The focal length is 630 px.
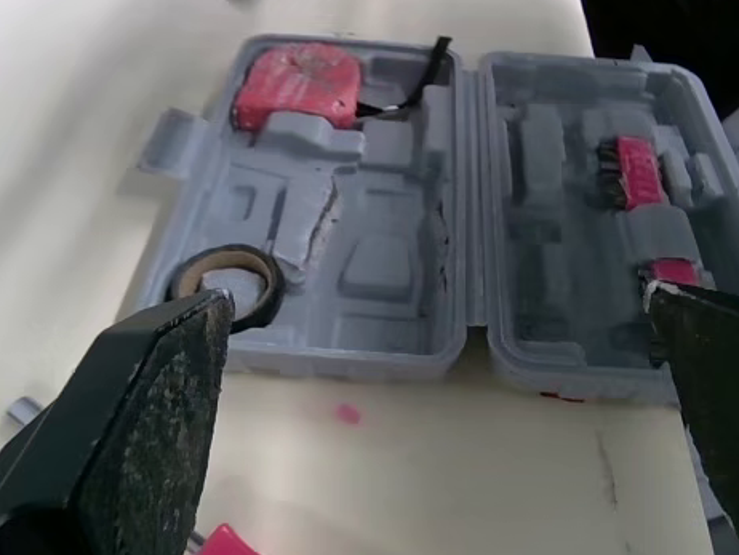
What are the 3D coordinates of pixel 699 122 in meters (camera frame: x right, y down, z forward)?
(0.161, -0.076, 0.300)

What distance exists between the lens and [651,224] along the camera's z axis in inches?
10.12

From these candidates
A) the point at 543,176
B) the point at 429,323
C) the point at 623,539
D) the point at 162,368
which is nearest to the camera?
the point at 162,368

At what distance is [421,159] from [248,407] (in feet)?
0.458

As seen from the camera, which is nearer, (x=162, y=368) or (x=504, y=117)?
(x=162, y=368)

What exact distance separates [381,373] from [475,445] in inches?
1.57

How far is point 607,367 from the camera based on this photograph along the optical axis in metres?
0.223

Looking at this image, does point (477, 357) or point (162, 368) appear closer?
point (162, 368)

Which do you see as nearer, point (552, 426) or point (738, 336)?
point (738, 336)

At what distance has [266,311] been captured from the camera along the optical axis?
234 mm

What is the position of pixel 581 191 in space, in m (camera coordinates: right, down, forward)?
(0.095, -0.039, 0.280)

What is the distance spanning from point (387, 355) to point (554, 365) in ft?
0.184

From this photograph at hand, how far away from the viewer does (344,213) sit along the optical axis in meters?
0.274

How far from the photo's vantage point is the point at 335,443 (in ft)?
0.707

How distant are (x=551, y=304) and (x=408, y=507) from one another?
0.304 feet

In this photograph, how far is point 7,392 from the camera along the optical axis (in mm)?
225

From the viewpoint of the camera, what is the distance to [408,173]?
29.0 centimetres

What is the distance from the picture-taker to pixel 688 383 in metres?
0.091

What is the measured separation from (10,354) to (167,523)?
19.2 cm

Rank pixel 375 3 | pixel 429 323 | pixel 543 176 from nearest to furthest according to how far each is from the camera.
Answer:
pixel 429 323
pixel 543 176
pixel 375 3

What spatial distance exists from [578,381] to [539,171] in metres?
0.106

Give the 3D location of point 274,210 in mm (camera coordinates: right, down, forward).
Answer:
(-40, -29, 272)

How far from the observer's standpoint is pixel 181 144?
28.6 centimetres
